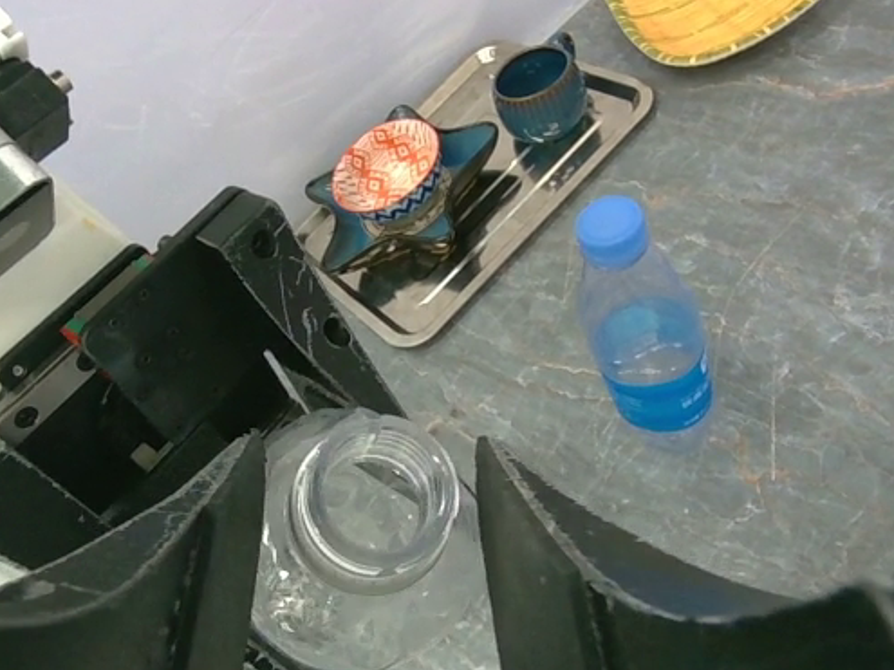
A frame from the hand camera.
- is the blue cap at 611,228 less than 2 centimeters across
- No
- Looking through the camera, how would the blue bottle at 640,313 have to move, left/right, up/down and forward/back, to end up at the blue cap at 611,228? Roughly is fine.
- Left 3 centimeters, up 4 centimeters, back 3 centimeters
